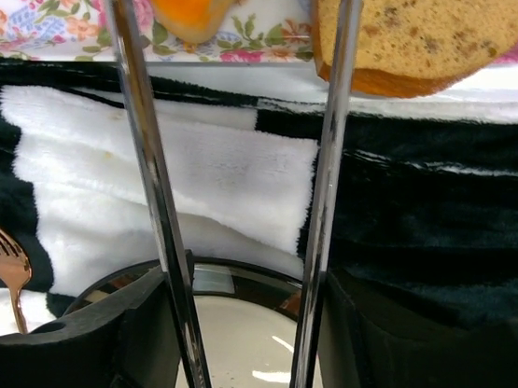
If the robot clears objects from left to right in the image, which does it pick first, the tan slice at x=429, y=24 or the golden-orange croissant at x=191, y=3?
The golden-orange croissant.
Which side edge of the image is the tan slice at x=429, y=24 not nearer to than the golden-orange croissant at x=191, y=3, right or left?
Left.
